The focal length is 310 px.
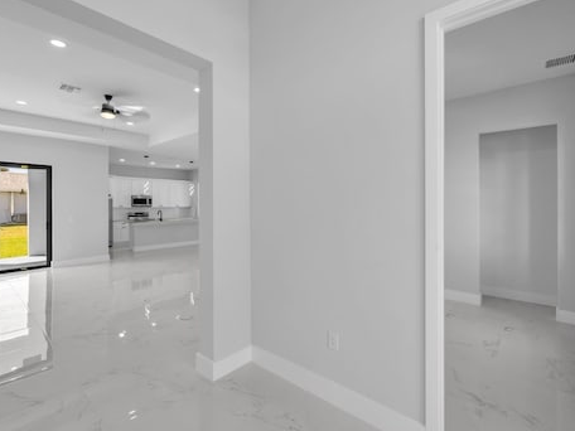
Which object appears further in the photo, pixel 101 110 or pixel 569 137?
pixel 101 110

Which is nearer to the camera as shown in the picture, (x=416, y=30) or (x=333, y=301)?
(x=416, y=30)

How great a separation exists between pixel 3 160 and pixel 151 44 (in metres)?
6.29

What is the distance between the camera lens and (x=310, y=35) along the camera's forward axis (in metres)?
2.19

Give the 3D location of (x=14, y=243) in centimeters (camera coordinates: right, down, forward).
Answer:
(-605, 62, 689)

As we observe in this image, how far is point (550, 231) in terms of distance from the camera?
4248mm

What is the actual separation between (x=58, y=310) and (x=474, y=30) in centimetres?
552

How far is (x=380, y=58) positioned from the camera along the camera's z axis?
1.85 metres

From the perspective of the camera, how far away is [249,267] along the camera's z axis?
2.68m

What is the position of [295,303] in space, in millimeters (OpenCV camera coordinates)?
(58, 654, 2384)

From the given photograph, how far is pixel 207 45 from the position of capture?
2307mm

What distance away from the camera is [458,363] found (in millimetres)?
2698

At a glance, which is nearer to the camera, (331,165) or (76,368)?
(331,165)

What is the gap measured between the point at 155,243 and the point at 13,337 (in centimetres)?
649

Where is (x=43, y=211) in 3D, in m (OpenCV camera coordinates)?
(-5.51, -0.11, 6.99)

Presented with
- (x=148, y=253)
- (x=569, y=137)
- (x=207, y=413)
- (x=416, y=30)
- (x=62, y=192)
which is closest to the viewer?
(x=416, y=30)

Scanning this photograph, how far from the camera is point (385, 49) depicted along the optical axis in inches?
72.2

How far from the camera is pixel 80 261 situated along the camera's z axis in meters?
7.19

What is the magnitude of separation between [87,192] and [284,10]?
22.7 ft

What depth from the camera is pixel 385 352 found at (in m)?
1.91

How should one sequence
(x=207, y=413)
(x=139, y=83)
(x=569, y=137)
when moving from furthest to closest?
(x=139, y=83)
(x=569, y=137)
(x=207, y=413)

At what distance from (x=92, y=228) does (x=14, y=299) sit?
3.06 metres

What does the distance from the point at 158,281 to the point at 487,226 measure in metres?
5.46
